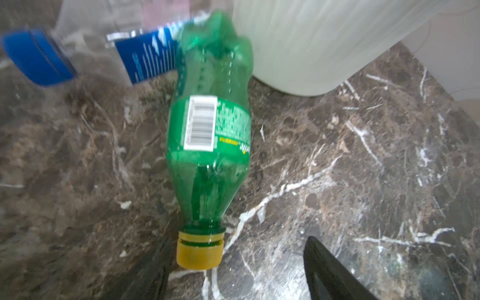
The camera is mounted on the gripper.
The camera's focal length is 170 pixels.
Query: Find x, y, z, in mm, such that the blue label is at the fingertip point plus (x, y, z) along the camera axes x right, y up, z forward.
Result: (-67, 120, 32)
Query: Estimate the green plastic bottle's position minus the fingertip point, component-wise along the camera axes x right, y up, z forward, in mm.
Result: (-15, 67, 5)
